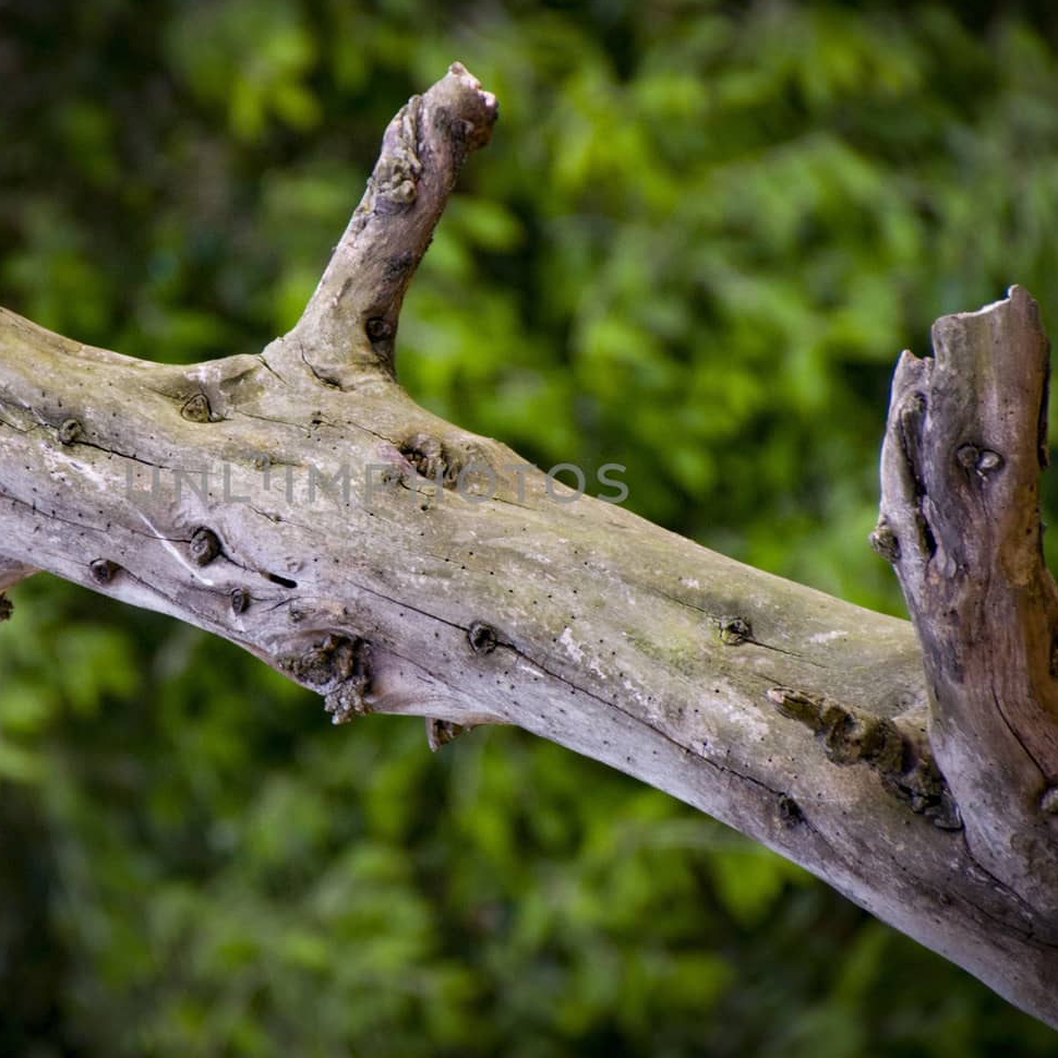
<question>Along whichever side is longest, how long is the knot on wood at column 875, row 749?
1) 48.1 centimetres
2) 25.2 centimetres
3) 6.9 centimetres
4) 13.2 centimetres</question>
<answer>3)</answer>
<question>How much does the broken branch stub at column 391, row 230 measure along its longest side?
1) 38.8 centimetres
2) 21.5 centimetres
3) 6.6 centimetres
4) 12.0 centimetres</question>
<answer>4)</answer>
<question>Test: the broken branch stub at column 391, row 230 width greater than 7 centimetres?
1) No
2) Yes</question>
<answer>1)</answer>
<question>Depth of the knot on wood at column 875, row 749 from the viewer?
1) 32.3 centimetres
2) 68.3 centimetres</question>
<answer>2)</answer>
